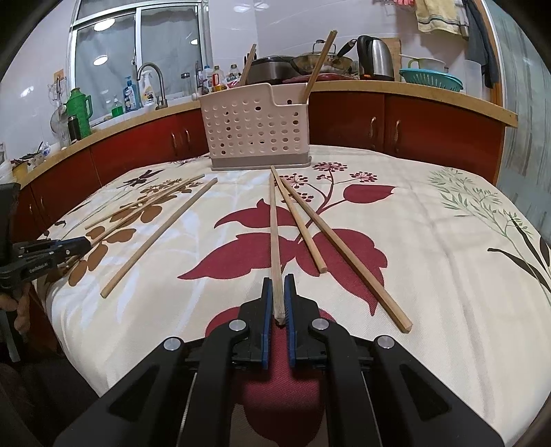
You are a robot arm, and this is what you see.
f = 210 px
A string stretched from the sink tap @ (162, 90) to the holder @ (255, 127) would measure 116.0 cm.
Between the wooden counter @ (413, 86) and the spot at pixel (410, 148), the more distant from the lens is the spot at pixel (410, 148).
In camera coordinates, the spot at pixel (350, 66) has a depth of 76.5 cm.
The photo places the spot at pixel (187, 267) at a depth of 16.0 cm.
